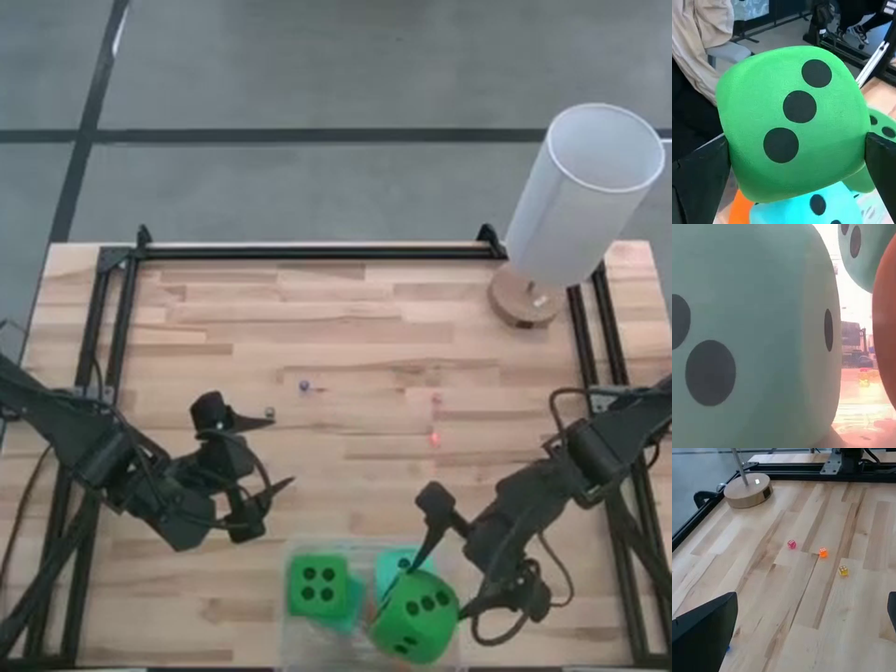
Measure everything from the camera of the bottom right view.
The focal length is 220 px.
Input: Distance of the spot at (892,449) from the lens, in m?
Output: Around 0.829 m.
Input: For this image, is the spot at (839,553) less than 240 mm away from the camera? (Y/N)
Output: N
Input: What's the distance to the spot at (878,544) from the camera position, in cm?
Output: Close to 42.8 cm.
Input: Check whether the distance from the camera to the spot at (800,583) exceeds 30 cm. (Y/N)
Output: Y
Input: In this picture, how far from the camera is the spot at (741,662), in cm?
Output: The camera is 33.2 cm from the spot at (741,662).
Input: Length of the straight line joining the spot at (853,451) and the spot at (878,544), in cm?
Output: About 28.3 cm apart.
